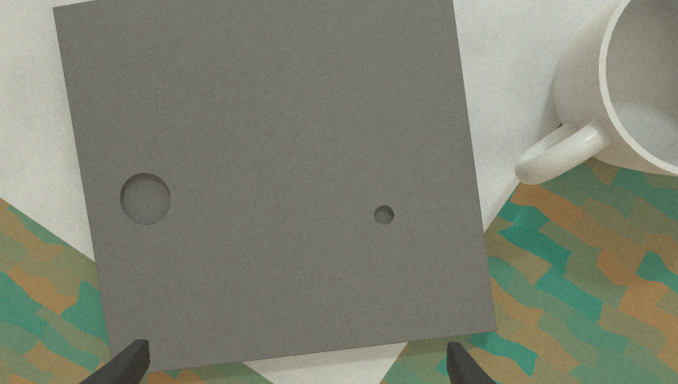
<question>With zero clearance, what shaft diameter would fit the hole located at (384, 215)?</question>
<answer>0.8 centimetres</answer>
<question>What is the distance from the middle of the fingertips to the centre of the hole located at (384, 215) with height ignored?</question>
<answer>2.2 centimetres</answer>
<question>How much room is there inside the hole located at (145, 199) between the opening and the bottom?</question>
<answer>0.4 centimetres</answer>
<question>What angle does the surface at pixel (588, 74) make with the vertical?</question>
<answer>1 degree</answer>
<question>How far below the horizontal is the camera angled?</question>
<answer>84 degrees</answer>
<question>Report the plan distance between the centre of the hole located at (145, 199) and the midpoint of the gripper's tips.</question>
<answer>8.7 centimetres</answer>
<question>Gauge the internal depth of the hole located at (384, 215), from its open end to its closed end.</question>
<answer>0.4 centimetres</answer>
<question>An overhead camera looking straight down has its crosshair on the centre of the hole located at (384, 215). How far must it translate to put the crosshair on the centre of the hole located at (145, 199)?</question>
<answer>10.2 centimetres</answer>
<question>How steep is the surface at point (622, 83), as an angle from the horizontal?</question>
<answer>0 degrees</answer>
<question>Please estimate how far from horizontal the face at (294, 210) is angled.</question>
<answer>0 degrees</answer>
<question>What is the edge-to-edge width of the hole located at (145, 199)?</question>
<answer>2.3 centimetres</answer>
